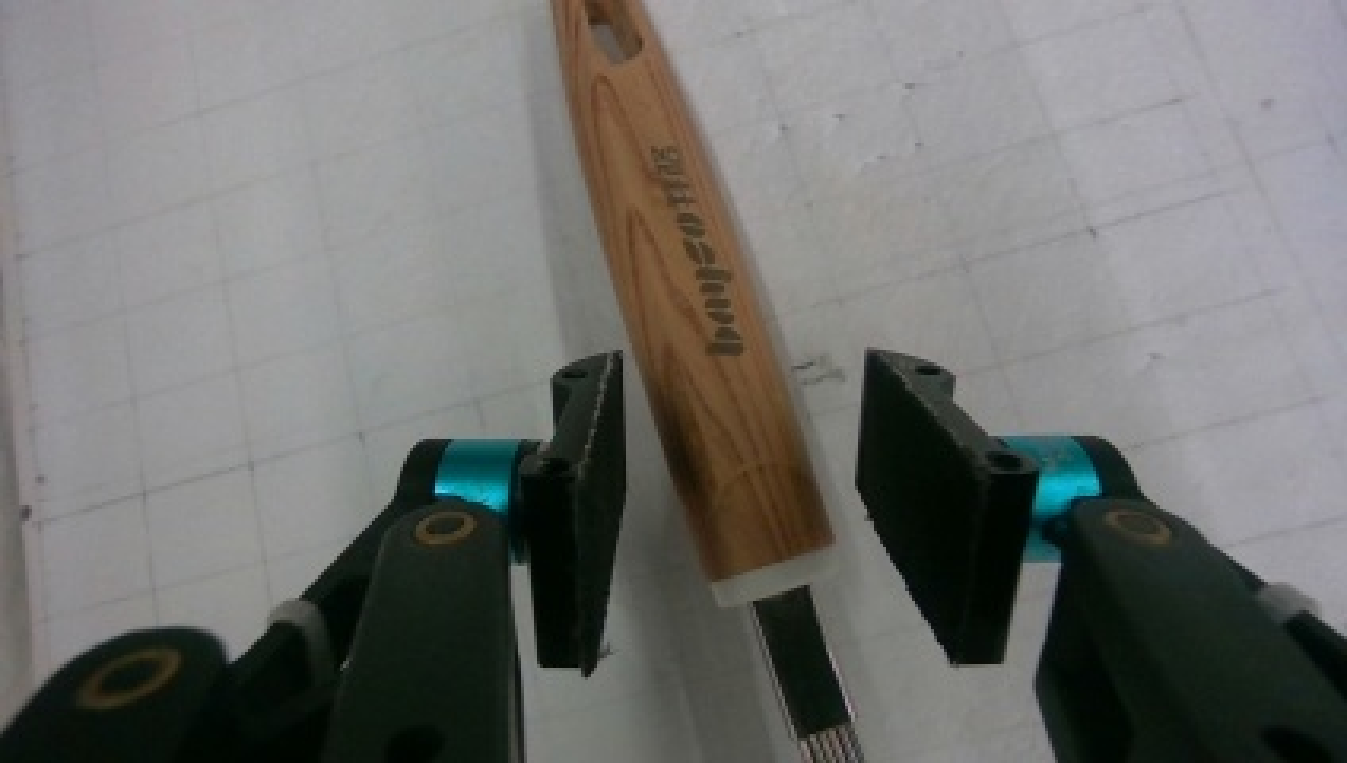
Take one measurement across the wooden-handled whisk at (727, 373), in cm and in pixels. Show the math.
Physical size ~ 1.9 cm
Endpoints: (653, 397), (774, 358)
Size in pixels = sqrt((774 - 653)**2 + (397 - 358)**2) = 127 px
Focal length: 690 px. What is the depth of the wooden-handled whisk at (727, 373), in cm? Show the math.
Distance = focal length * physical size / size in pixels = 690 * 1.9 / 127 = 10.3 cm
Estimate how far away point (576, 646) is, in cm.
7.0
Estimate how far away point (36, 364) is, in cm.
14.4
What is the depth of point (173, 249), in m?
0.144
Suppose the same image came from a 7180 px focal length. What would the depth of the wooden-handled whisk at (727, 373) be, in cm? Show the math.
Distance = focal length * physical size / size in pixels = 7180 * 1.9 / 127 = 107.4 cm
